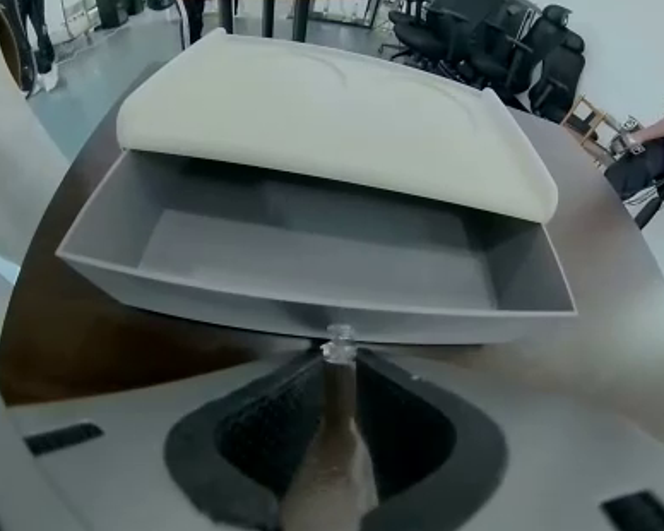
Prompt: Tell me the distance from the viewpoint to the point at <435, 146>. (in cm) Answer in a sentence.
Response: The point at <435, 146> sits 14.1 centimetres from the camera.

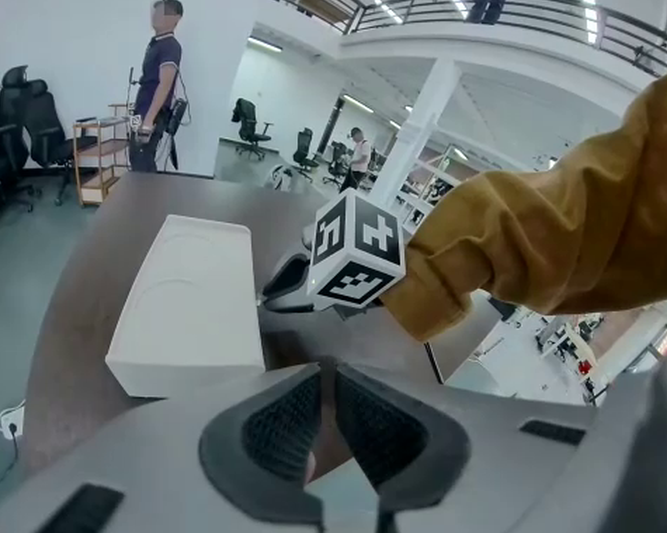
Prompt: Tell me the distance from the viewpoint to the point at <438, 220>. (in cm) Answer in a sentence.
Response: The point at <438, 220> sits 19.3 centimetres from the camera.

